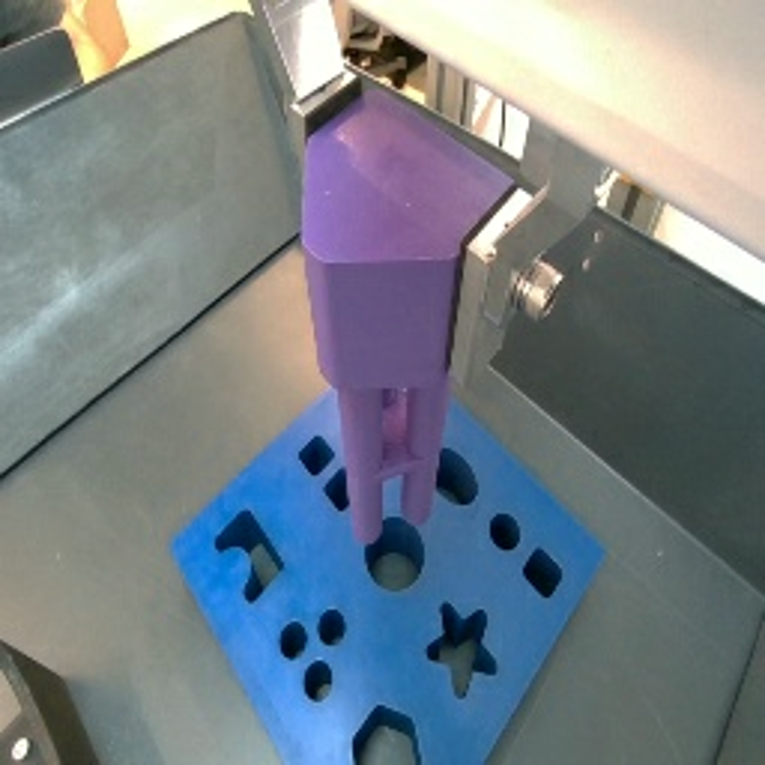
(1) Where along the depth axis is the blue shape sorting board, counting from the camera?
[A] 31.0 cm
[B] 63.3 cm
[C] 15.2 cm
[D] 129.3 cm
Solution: [A] 31.0 cm
